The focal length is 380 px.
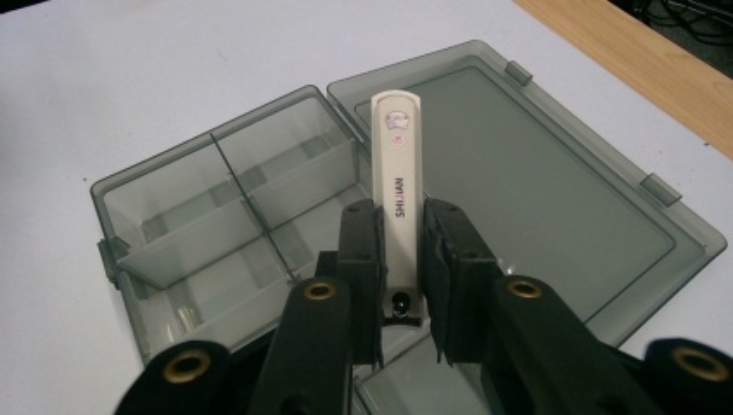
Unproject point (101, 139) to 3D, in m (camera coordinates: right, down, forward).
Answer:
(-0.182, -0.047, 0.256)

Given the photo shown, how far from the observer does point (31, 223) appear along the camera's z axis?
225 mm

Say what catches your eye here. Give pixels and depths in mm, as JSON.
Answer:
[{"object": "organizer box", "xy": [260, 225], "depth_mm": 207}]

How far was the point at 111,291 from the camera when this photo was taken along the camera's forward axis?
0.668 feet

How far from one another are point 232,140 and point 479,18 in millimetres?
233

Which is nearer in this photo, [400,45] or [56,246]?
[56,246]

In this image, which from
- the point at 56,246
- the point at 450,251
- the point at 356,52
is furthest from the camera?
the point at 356,52

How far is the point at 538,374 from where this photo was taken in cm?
5.1

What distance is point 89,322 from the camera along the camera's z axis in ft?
0.64

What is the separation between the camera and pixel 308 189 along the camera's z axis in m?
0.21

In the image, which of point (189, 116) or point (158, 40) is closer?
point (189, 116)

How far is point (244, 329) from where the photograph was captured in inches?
7.08

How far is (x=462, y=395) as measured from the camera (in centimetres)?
17.6

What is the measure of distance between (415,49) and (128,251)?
0.24 meters

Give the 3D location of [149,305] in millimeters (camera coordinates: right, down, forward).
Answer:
(-115, 52, 199)

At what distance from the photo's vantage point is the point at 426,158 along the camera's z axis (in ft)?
0.77

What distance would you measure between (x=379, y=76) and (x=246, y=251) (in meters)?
0.14

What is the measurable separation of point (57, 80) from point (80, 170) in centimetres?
9.5
